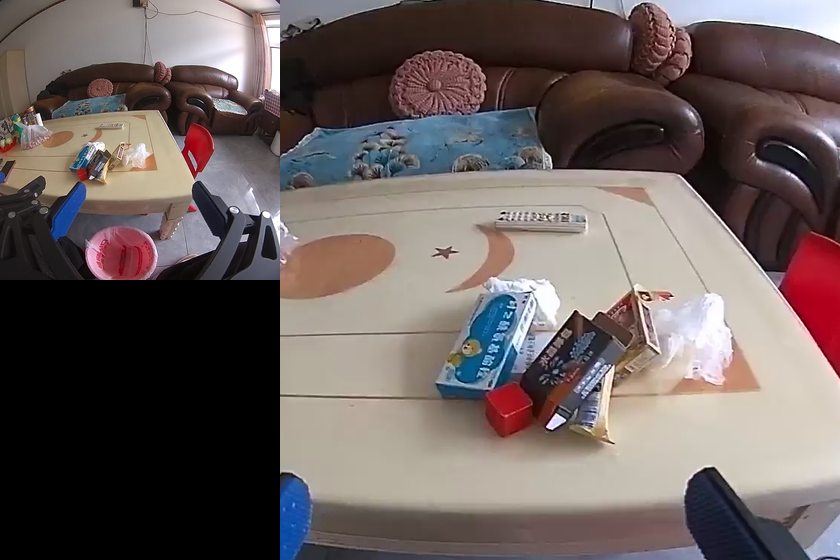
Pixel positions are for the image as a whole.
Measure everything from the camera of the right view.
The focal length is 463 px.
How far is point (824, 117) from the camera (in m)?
1.465
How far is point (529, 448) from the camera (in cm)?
37.2
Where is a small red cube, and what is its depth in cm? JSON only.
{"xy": [510, 409], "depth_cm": 36.6}
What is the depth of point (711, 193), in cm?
138.1
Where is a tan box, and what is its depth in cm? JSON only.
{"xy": [640, 331], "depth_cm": 39.9}
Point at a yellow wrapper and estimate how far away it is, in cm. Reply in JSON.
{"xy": [595, 417], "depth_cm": 36.0}
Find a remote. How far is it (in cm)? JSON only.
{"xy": [542, 219], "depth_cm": 67.8}
